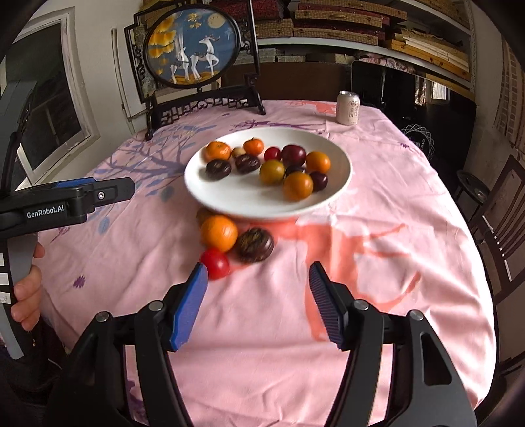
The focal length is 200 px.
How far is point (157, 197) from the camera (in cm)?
30.8
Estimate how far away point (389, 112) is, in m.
2.117
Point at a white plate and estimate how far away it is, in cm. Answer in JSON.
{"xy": [239, 196], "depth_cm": 28.2}
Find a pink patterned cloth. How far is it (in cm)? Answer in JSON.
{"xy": [258, 361], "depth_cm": 12.9}
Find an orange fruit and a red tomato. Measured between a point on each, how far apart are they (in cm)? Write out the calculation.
Orange fruit: at (219, 233), depth ≈ 20.0 cm
Red tomato: at (216, 261), depth ≈ 18.8 cm
Offset across the image ≈ 2.6 cm
Depth offset = 20.0 - 18.8 = 1.2 cm
Total distance = √(offset across the image² + depth offset²) = √(2.6² + 1.2²) = 2.9 cm
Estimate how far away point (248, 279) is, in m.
0.198
